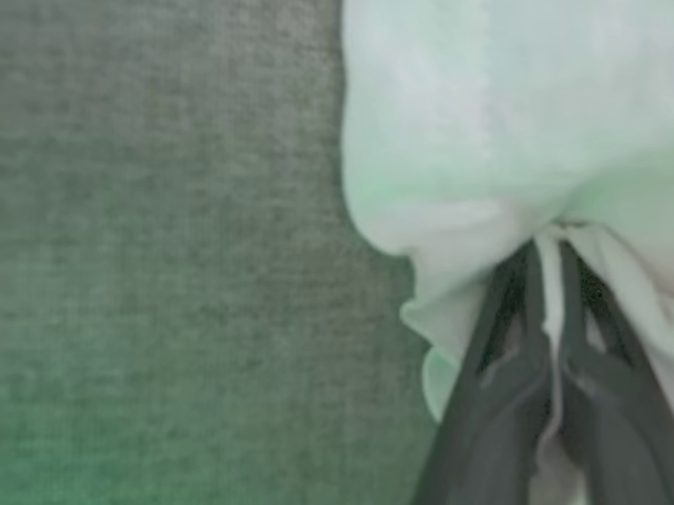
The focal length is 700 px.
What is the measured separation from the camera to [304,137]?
9.1cm

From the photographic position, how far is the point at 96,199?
0.092 m

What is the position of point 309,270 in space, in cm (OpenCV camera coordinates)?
(-0.3, 0.2, 9.3)

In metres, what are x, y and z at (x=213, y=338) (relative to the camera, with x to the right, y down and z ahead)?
(-0.014, 0.010, 0.094)

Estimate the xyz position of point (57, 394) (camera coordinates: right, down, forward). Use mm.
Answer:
(-30, 16, 95)

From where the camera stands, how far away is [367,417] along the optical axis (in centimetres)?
9.5

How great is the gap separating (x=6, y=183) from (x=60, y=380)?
0.076 ft

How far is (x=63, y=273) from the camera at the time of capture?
0.306ft

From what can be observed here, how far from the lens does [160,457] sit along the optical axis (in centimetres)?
9.6

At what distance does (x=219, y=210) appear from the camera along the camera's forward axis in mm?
92

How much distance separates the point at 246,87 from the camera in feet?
0.295

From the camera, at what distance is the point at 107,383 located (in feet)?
0.311

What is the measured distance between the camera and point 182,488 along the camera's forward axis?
0.317 feet
